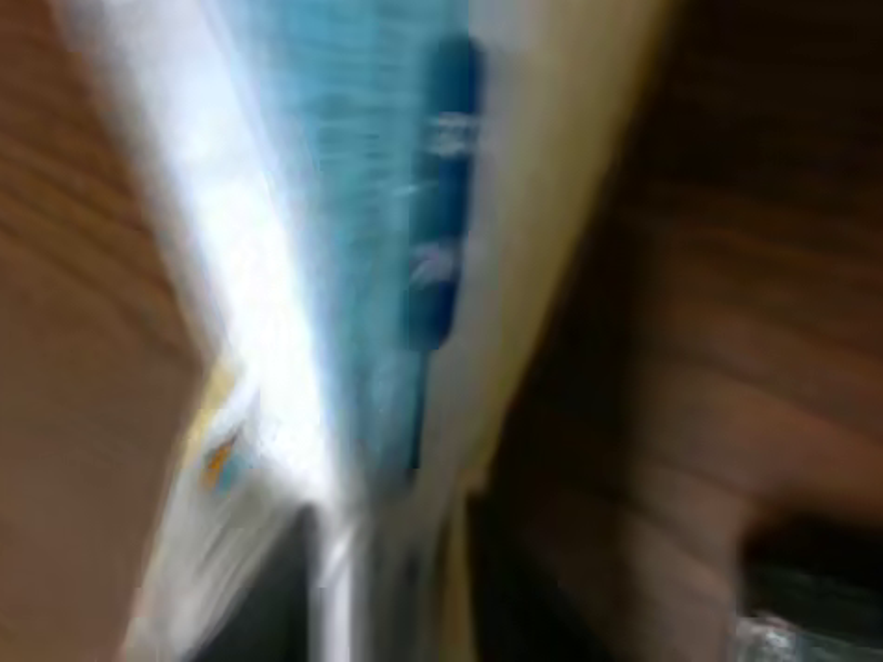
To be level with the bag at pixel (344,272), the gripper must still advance 4.8 centimetres.
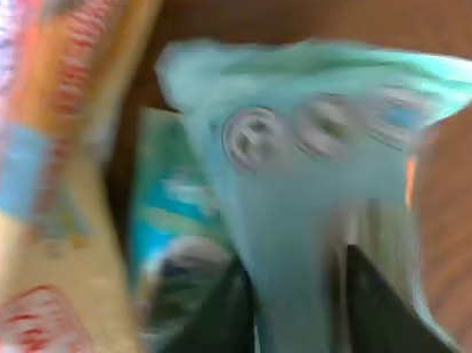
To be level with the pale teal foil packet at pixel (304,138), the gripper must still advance 5.4 centimetres.
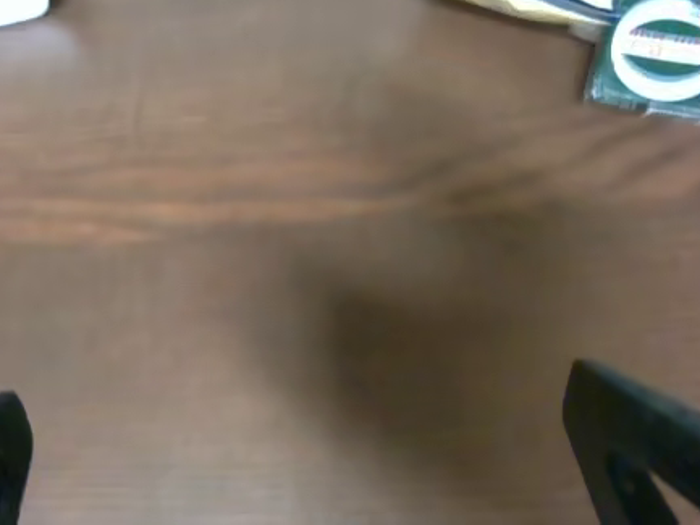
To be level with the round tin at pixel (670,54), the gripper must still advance 21.8 centimetres.
